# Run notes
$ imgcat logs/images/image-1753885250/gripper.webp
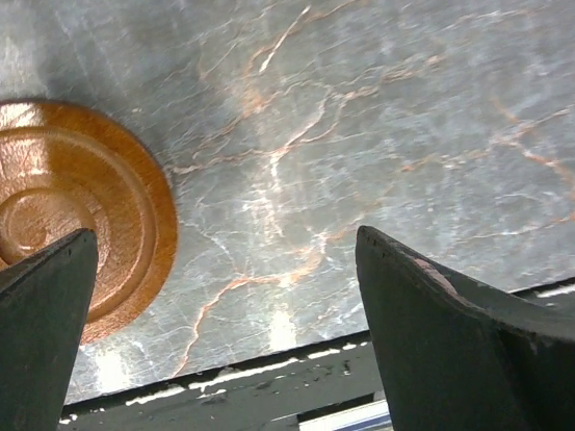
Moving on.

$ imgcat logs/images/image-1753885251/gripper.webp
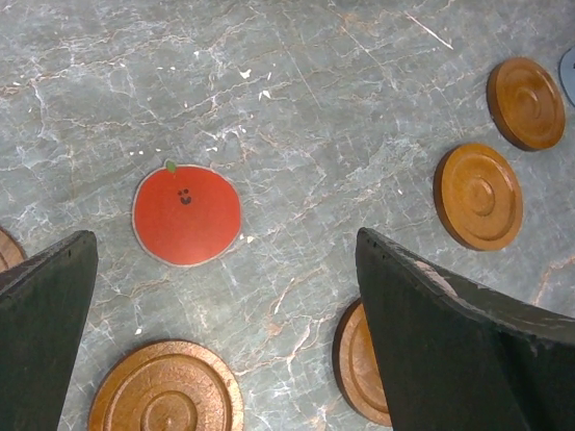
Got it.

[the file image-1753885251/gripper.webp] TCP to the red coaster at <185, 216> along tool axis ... 12.2 cm
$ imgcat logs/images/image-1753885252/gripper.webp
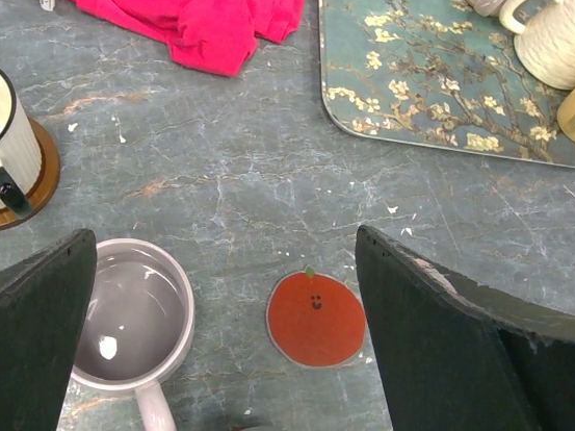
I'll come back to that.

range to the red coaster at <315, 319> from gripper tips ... 26.3 cm
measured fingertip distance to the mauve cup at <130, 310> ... 23.5 cm
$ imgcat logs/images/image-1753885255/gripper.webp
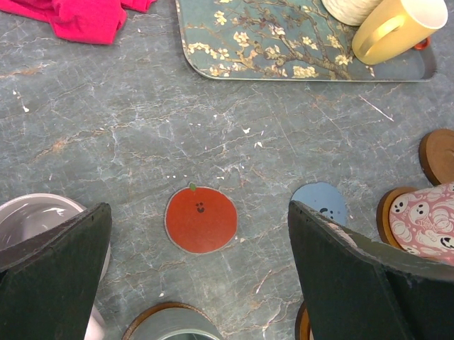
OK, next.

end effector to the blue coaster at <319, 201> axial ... 14.5 cm
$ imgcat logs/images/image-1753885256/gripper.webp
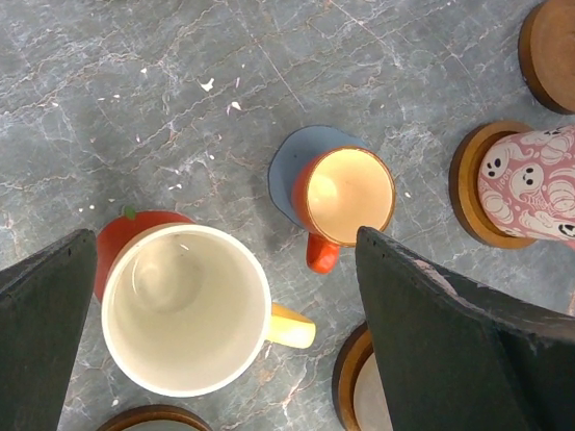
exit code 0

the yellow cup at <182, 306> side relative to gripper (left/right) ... left
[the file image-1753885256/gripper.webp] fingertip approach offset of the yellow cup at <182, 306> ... 4.8 cm
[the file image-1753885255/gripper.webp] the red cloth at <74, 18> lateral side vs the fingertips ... left
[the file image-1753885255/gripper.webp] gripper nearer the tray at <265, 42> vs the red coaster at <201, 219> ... the red coaster
